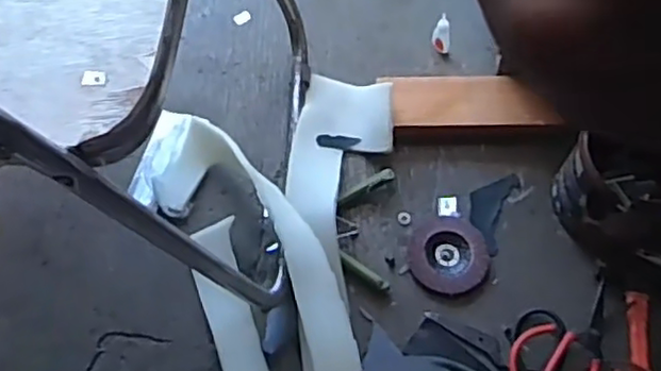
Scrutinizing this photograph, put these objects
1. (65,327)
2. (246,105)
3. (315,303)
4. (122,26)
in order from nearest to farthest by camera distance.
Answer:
1. (122,26)
2. (315,303)
3. (65,327)
4. (246,105)

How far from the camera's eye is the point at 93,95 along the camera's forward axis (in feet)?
1.615

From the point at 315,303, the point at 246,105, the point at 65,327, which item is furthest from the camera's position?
the point at 246,105

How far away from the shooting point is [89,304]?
2.782ft

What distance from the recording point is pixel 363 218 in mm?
902

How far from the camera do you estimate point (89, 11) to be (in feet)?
1.705

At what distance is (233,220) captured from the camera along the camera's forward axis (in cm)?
87.3

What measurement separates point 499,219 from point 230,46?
445 millimetres

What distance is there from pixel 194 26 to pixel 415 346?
1.813 ft

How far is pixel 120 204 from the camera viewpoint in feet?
1.691

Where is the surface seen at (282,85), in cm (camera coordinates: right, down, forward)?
(-6.8, -14.1, 97.6)

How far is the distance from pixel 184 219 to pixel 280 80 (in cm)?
24.3

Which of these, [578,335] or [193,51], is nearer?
[578,335]

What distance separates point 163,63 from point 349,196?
429 millimetres

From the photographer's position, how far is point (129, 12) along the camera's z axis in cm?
52.0

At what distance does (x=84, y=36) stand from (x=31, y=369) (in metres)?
0.486

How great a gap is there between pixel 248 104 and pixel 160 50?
0.454 meters

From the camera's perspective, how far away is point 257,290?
73.2 centimetres

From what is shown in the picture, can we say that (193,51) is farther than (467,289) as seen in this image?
Yes

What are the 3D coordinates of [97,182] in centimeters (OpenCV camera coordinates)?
(-16.6, -0.2, 48.7)

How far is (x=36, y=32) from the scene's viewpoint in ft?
1.672

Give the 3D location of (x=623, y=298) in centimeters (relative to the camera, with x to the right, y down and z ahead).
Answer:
(34.0, 13.1, 85.2)
